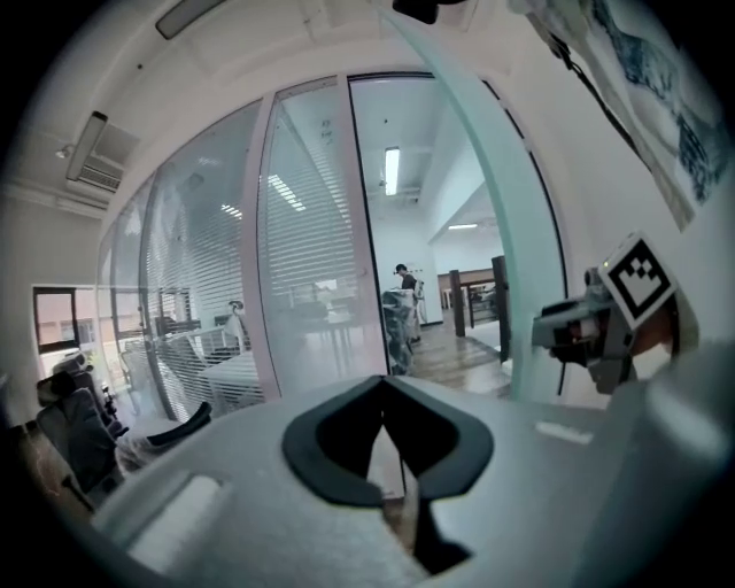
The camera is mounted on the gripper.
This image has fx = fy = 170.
far object pixel <388, 369> vs pixel <430, 349>: pixel <430, 349>
pixel <490, 295> distance from viewpoint (m): 2.87
more distant of pixel <428, 249> / pixel <453, 216>: pixel <428, 249>
